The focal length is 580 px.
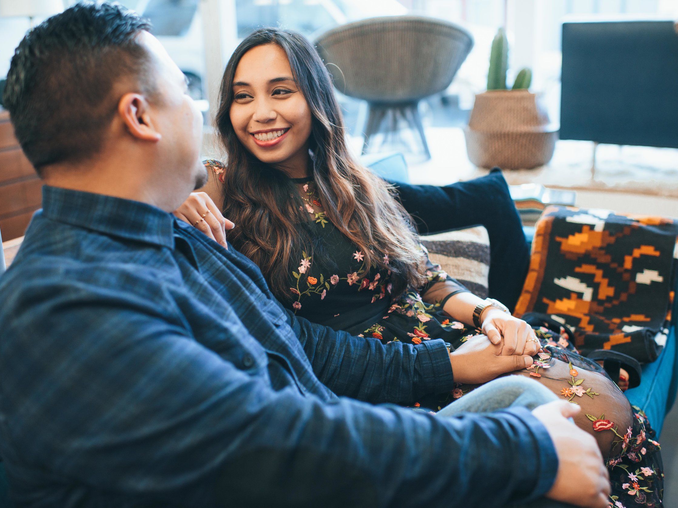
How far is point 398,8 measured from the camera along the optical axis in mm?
4069

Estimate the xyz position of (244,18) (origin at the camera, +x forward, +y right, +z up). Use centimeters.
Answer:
(421, -68, 172)

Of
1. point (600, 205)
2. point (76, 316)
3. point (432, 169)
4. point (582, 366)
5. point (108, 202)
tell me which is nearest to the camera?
point (76, 316)

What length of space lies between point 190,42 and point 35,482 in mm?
4052

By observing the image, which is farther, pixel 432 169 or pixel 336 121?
pixel 432 169

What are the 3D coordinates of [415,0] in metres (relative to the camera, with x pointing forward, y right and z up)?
(4.17, 0.56, 1.84)

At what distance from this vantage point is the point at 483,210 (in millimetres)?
1724

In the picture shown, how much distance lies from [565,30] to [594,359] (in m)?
2.14

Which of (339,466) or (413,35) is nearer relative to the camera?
(339,466)

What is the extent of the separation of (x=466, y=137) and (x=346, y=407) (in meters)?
2.87

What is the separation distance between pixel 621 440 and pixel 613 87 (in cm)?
231

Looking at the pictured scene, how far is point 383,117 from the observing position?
371cm

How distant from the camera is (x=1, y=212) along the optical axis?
3.39 metres

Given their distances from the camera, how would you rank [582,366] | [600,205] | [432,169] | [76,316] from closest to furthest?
[76,316]
[582,366]
[600,205]
[432,169]

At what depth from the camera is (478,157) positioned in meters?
3.28

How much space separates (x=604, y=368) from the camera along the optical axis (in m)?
1.40

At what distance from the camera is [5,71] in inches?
156

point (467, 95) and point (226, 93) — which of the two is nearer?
point (226, 93)

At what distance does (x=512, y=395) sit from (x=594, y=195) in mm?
2431

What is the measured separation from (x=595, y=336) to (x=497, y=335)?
0.57m

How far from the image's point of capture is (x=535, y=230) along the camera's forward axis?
70.5 inches

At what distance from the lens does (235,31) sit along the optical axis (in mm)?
4174

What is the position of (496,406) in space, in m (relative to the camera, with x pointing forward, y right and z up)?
(0.87, 0.24, -0.23)
